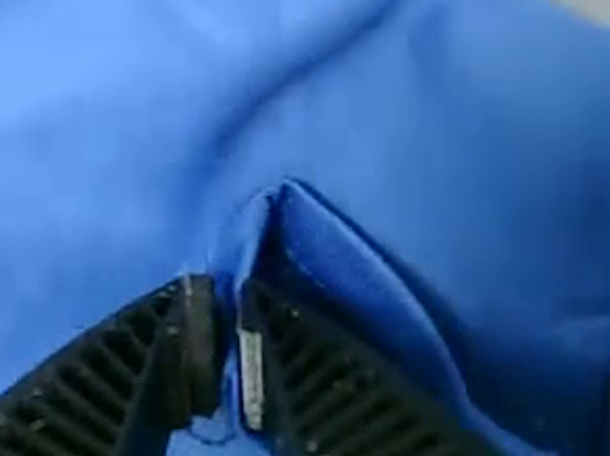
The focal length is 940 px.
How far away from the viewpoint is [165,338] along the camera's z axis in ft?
0.378

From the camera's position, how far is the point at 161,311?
12.3 cm

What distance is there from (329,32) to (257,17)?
1.0 cm

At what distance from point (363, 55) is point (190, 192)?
3.2 centimetres

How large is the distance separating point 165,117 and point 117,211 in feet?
0.054

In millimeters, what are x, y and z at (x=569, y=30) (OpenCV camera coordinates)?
(35, -26, 124)

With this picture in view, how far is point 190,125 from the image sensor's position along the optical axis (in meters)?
0.134

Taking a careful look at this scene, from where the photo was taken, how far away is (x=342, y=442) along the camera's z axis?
0.314 ft

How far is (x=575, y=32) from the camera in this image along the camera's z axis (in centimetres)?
12.4

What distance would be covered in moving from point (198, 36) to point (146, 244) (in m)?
0.033

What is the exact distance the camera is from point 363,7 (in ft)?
0.413

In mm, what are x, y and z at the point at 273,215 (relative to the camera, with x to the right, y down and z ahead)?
(-4, -2, 134)

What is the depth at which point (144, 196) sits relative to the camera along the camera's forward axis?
0.454 feet

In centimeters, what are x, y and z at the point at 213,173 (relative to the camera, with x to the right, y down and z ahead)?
(-1.3, -0.8, 13.6)

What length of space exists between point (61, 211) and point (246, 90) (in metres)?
0.034

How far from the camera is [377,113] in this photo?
0.130 meters

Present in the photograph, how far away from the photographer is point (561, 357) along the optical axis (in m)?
0.138

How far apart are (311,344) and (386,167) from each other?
0.104ft
